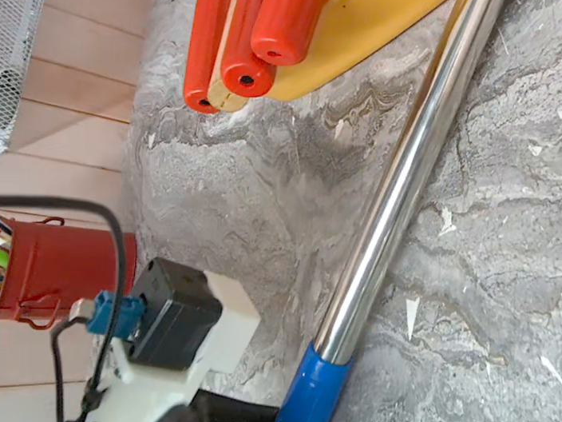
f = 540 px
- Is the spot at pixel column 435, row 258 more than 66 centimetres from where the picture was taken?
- No
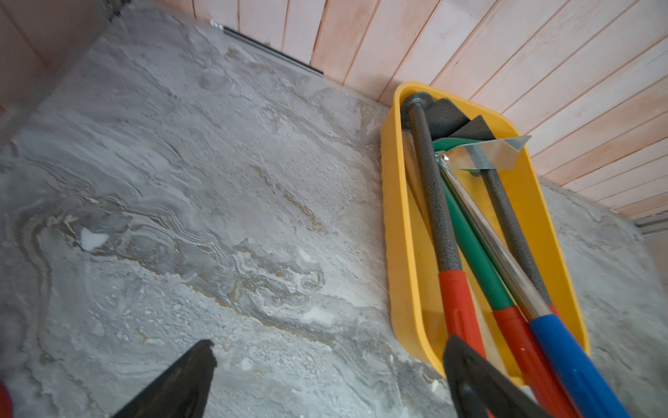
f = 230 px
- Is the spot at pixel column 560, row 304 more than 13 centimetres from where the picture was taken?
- Yes
